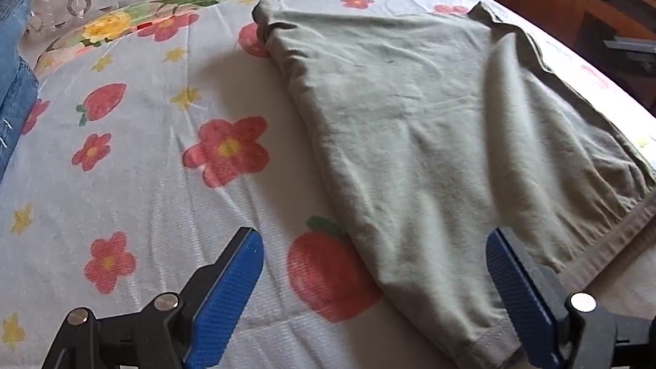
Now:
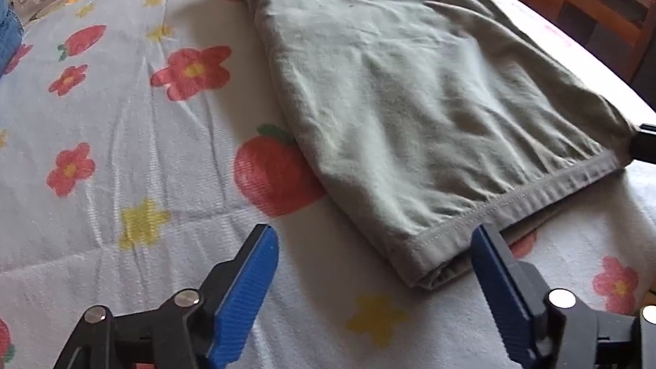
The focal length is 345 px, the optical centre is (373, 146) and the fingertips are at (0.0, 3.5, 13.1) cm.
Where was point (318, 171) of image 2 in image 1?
[379, 279]
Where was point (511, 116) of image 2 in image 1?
[554, 183]
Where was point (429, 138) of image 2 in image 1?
[485, 224]
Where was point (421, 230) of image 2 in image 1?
[482, 333]
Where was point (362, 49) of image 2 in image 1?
[408, 120]
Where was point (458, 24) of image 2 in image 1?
[497, 75]
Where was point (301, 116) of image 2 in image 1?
[356, 214]
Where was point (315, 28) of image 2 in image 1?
[358, 101]
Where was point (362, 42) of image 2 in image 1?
[408, 112]
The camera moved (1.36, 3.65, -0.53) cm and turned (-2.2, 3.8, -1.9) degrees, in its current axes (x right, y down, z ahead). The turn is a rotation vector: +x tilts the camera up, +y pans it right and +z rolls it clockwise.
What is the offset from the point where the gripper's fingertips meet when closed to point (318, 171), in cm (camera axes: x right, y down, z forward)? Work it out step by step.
Match in image 1: (379, 279)
Lens distortion: small
With the camera's turn undone = (379, 279) rotated by (2.2, -3.8, 1.9) degrees = (352, 264)
Parallax in y = 264 - 171 = 93 px
Pixels from centre = 264 - 146 = 118 px
Depth = (focal length * move down - pixels from centre * move ahead) / parallax = (345 * 3.65 - 118 * (-0.53)) / 93 = (1259.25 - (-62.54)) / 93 = 1321.79 / 93 = 14.2 cm
Right of the camera = (x - centre x) * depth / focal length = (318 - 373) * 14.2 / 345 = -2.3 cm
Down from the camera = (y - centre y) * depth / focal length = (171 - 146) * 14.2 / 345 = 1.0 cm
From the fingertips = (right, down, depth) - fingertips = (-2.3, 1.0, 14.2) - (0.0, 3.5, 13.1) = (-2.3, -2.5, 1.1) cm
Is that point where the fingertips would close? no
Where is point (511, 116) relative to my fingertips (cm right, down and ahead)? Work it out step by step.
Match in image 1: (554, 183)
Lens distortion: too large to triangulate
Depth: about 17.3 cm
Right of the camera: about 7.4 cm
Down from the camera: about -1.6 cm
From the fingertips = (right, down, depth) - fingertips = (7.4, -1.6, 17.3) - (0.0, 3.5, 13.1) = (7.4, -5.1, 4.2) cm
Is that point where the fingertips would close? no
